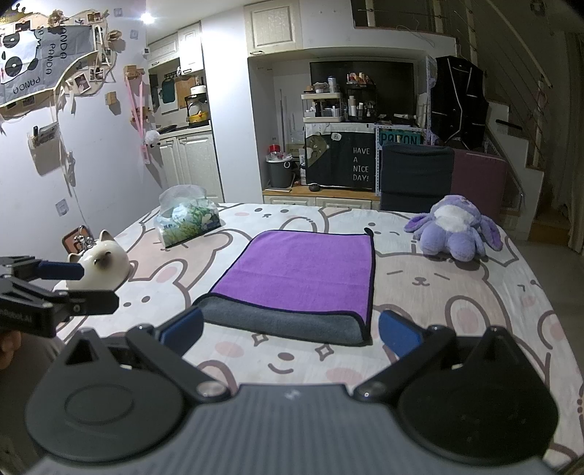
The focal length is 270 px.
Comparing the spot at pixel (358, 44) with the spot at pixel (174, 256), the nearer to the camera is the spot at pixel (174, 256).
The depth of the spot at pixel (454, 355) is 78 mm.
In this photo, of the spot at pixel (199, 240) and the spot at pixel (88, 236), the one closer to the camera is the spot at pixel (88, 236).
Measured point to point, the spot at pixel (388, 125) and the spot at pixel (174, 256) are 1902 mm apart.
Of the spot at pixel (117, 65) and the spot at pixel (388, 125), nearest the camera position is the spot at pixel (117, 65).
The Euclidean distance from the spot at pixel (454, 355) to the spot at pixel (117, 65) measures 1479 mm.
